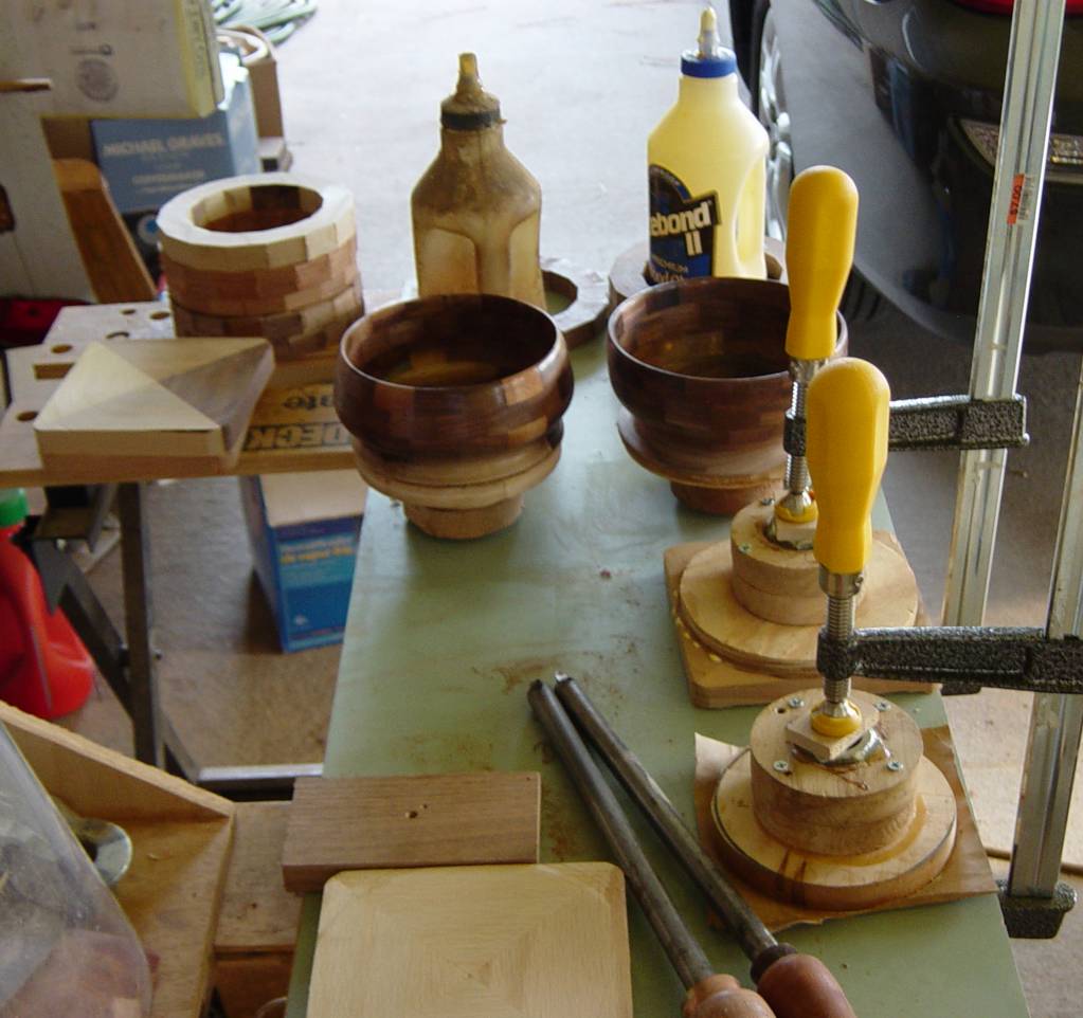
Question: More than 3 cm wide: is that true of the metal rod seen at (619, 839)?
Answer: nope

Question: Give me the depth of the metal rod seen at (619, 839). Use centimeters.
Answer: The camera is 116.7 cm from the metal rod seen at (619, 839).

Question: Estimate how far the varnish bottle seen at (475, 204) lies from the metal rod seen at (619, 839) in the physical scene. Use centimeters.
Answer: About 65.0 cm.

